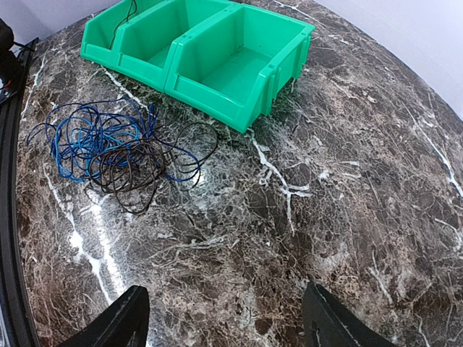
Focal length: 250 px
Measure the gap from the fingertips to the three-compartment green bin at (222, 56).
About 0.337m straight-line.

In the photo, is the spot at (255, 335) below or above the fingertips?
The spot at (255, 335) appears below the fingertips in the photo.

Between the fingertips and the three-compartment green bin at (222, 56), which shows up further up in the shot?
In the shot, the three-compartment green bin at (222, 56) appears further up.

